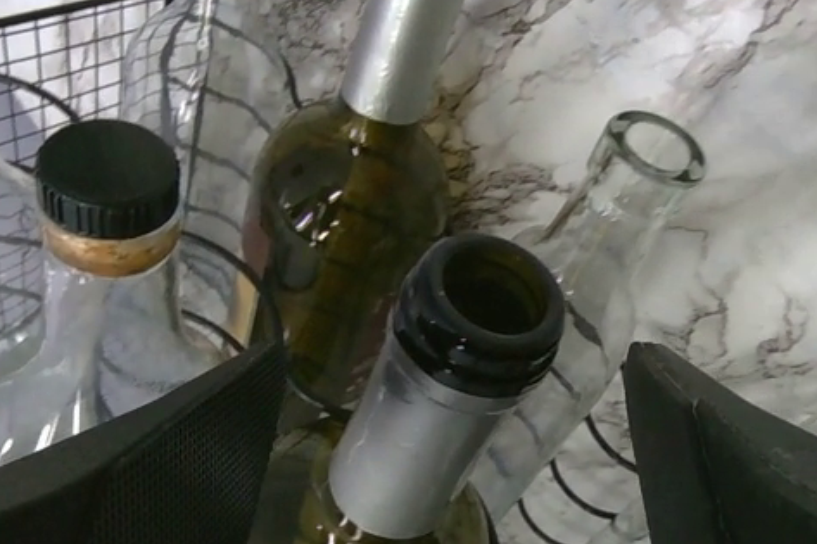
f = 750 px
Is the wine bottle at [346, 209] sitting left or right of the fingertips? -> left
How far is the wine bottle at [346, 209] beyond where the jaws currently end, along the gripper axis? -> 101 mm
